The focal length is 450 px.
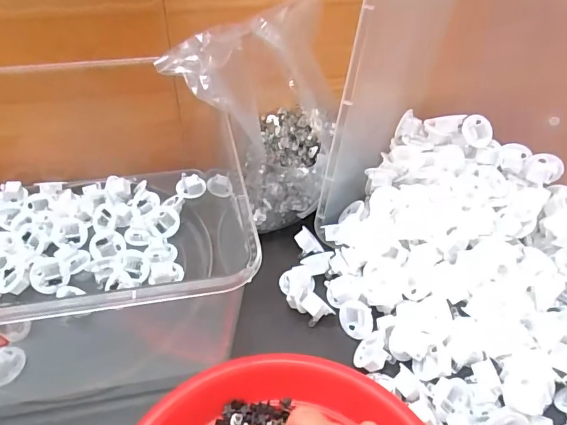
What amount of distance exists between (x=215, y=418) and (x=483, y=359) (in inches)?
8.36

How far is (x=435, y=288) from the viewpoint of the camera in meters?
0.399

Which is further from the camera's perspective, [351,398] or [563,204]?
[563,204]

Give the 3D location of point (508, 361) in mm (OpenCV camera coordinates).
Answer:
(171, 114, 350)

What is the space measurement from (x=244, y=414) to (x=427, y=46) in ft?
1.222

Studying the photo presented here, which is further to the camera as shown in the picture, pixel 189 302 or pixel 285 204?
pixel 285 204

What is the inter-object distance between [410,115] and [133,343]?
0.350 metres

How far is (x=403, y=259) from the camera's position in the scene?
42.4cm

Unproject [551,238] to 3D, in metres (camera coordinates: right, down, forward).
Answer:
(0.257, 0.025, 0.444)

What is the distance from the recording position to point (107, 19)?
442 mm

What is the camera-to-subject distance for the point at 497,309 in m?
0.380

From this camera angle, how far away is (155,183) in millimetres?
512

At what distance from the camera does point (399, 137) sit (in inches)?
19.13

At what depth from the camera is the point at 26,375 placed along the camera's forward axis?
36.2 cm

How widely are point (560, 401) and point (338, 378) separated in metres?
0.168

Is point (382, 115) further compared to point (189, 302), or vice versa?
point (382, 115)

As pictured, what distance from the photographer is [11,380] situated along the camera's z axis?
35.7 cm

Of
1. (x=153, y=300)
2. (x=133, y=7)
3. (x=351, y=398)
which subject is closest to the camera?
(x=153, y=300)

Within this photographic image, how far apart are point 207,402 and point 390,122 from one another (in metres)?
0.318

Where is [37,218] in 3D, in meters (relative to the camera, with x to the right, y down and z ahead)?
(-0.253, 0.007, 0.460)

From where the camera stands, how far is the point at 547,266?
1.411ft

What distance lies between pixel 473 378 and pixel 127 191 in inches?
14.94

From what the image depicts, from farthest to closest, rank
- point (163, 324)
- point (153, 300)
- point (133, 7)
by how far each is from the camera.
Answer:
point (133, 7), point (163, 324), point (153, 300)
